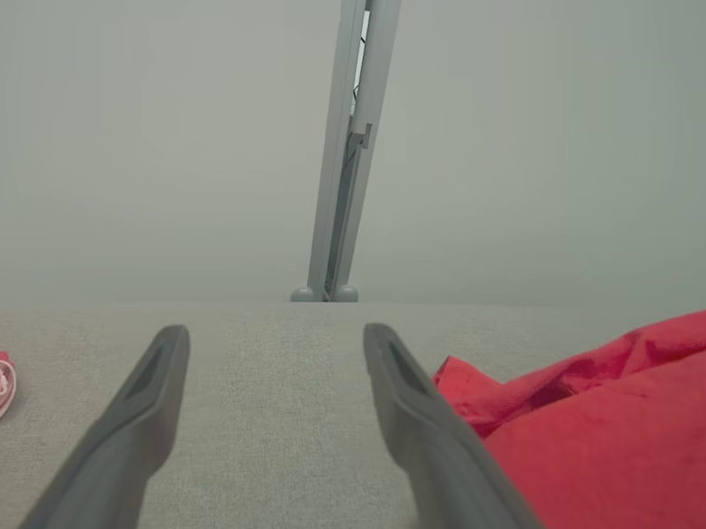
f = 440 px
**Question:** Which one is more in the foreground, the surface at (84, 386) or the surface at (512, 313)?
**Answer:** the surface at (84, 386)

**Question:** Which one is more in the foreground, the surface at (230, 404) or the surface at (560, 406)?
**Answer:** the surface at (560, 406)

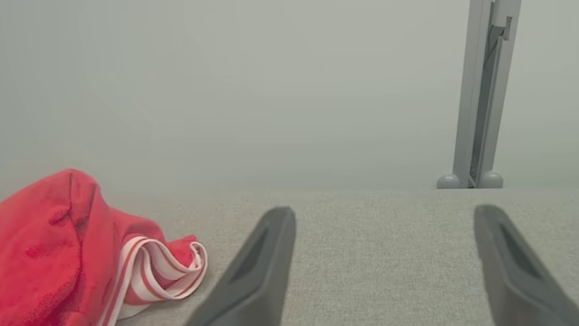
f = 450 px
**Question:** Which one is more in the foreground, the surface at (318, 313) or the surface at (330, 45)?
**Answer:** the surface at (318, 313)

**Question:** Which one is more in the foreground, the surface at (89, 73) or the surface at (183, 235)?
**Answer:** the surface at (183, 235)

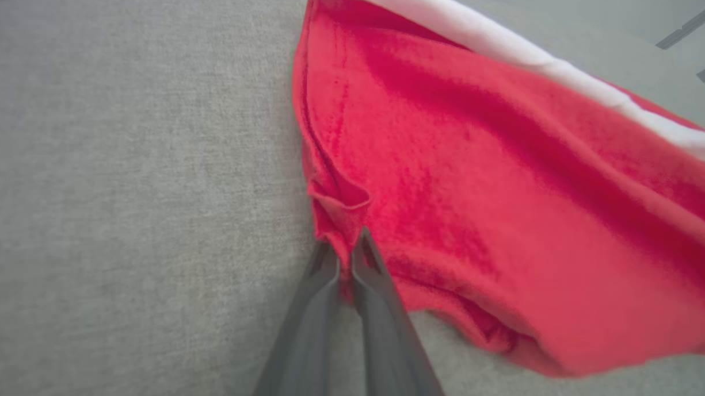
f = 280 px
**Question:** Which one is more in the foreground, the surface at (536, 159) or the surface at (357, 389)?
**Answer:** the surface at (357, 389)

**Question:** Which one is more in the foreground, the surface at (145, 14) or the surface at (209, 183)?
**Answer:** the surface at (209, 183)

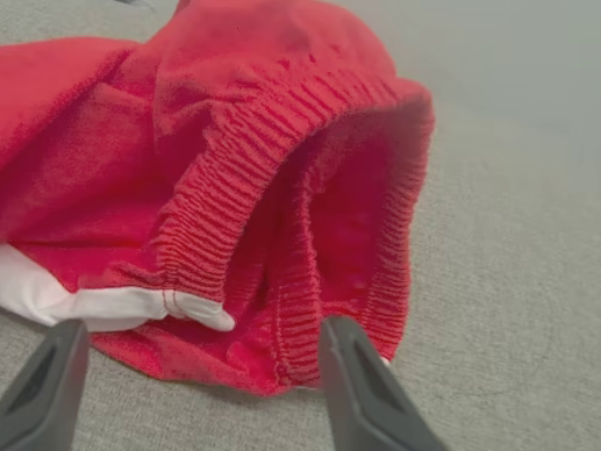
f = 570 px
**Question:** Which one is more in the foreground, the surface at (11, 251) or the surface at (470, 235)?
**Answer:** the surface at (11, 251)

